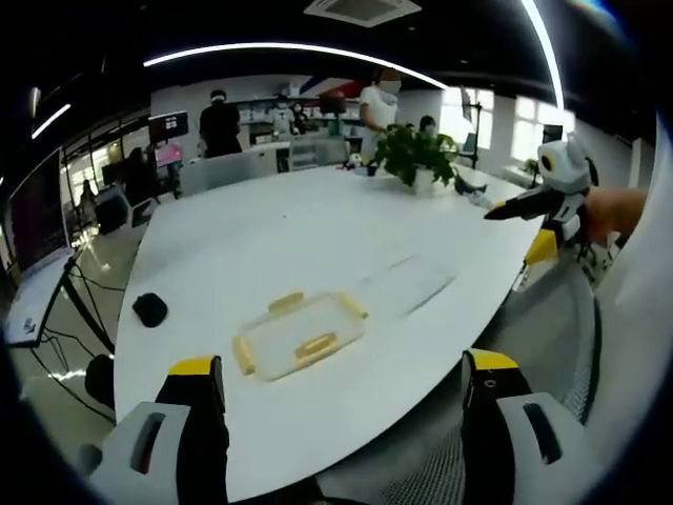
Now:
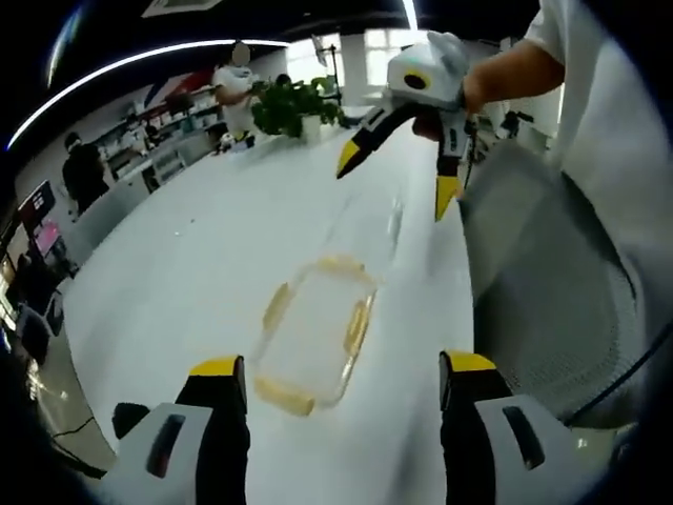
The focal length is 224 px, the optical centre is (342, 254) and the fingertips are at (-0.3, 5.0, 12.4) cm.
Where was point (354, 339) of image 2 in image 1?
[309, 354]
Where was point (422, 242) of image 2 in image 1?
[427, 327]
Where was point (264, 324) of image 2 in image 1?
[269, 309]
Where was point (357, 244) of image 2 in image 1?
[375, 298]
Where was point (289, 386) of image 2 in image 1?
[249, 351]
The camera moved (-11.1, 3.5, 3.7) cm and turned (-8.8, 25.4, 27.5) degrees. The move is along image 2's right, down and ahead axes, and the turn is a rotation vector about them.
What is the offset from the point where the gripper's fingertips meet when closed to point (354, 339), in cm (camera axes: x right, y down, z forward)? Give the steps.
Same point in image 1: (309, 354)
Lens distortion: small
With the camera's turn undone = (309, 354) rotated by (8.8, -25.4, -27.5) degrees = (252, 354)
Shift in x = 252 - 354 = -102 px
Pixels from centre = 252 - 342 = -90 px
Depth = (focal length · move right - pixels from centre · move ahead) / shift = (224 · (-11.1) - (-90) · 3.7) / (-102) = (-2486.4 - (-333)) / (-102) = -2153.4 / (-102) = 21.1 cm
Right of the camera ≈ 1.3 cm
Down from the camera ≈ 8.5 cm
Offset = (right, down, depth) - fingertips = (1.3, 8.5, 21.1) - (-0.3, 5.0, 12.4) = (1.6, 3.5, 8.7) cm
Between the fingers? no
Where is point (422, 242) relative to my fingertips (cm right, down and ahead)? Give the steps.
Same point in image 1: (427, 327)
Lens distortion: too large to triangulate
Depth ≈ 33.6 cm
Right of the camera ≈ 12.6 cm
Down from the camera ≈ -1.8 cm
Offset = (right, down, depth) - fingertips = (12.6, -1.8, 33.6) - (-0.3, 5.0, 12.4) = (12.9, -6.8, 21.2) cm
Between the fingers? no
